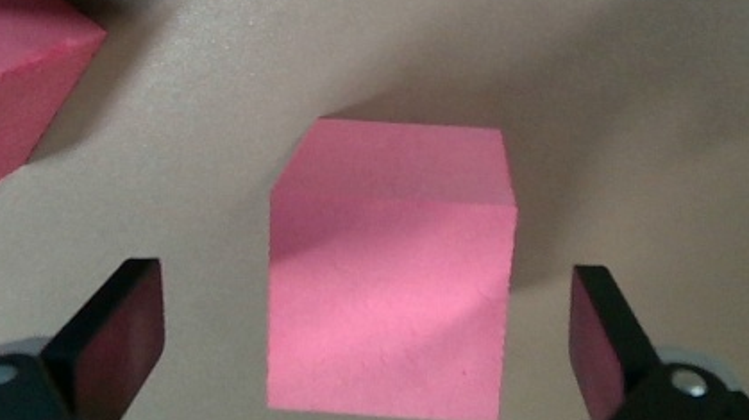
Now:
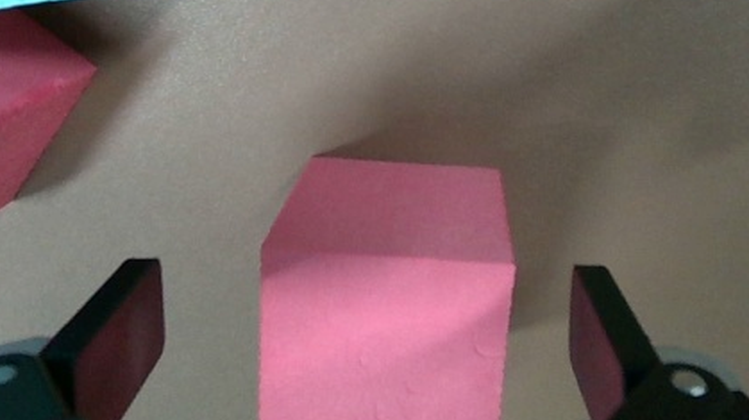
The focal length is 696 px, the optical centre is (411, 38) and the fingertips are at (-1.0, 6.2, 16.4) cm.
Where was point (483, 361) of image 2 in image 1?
[485, 303]
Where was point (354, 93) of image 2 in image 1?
[359, 55]
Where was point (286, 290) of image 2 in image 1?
[296, 237]
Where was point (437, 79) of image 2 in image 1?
[439, 41]
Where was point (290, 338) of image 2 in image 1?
[299, 282]
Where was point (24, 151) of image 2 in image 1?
[36, 111]
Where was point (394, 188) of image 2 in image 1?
[399, 146]
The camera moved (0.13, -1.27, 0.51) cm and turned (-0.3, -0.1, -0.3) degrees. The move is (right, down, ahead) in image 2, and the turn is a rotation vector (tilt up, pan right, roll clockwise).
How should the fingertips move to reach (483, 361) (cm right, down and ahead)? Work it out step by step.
Same point in image 1: (485, 303)
Lens distortion: small
With the camera's turn undone = (485, 303) rotated by (0.3, 0.1, 0.3) degrees = (485, 299)
Shift in y = 299 - 361 = -62 px
Pixels from centre = 299 - 38 = 261 px
Depth = (focal length * move down - pixels from centre * move ahead) / shift = (696 * (-1.27) - 261 * 0.51) / (-62) = (-883.92 - 133.11) / (-62) = -1017.03 / (-62) = 16.4 cm
Right of the camera = (x - centre x) * depth / focal length = (483 - 411) * 16.4 / 696 = 1.7 cm
Down from the camera = (y - centre y) * depth / focal length = (361 - 38) * 16.4 / 696 = 7.6 cm
From the fingertips = (right, down, depth) - fingertips = (1.7, 7.6, 16.4) - (-1.0, 6.2, 16.4) = (2.7, 1.4, 0.0) cm
Would closing now pinch that exact spot? maybe
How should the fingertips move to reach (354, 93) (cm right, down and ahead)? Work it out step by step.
Same point in image 1: (359, 55)
Lens distortion: small
With the camera's turn undone = (359, 55) rotated by (0.3, 0.1, 0.3) degrees = (360, 51)
Shift in y = 51 - 93 = -42 px
Pixels from centre = 51 - 38 = 13 px
Depth = (focal length * move down - pixels from centre * move ahead) / shift = (696 * (-1.27) - 13 * 0.51) / (-42) = (-883.92 - 6.63) / (-42) = -890.55 / (-42) = 21.2 cm
Right of the camera = (x - centre x) * depth / focal length = (354 - 411) * 21.2 / 696 = -1.7 cm
Down from the camera = (y - centre y) * depth / focal length = (93 - 38) * 21.2 / 696 = 1.7 cm
From the fingertips = (right, down, depth) - fingertips = (-1.7, 1.7, 21.2) - (-1.0, 6.2, 16.4) = (-0.7, -4.5, 4.8) cm
Would closing now pinch that exact spot? no
